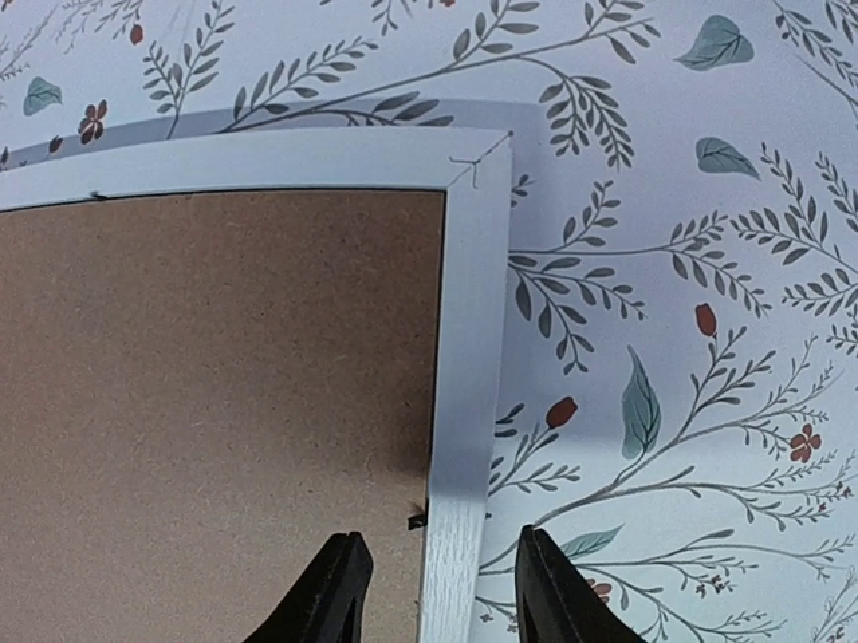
**Question:** How far left or right, up or down, and forward or back must the fingertips move to reach the brown board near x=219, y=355? Use a full sentence.
**Answer:** Reaching the brown board means the fingers travel 6.0 cm left, 2.8 cm up and 4.0 cm forward.

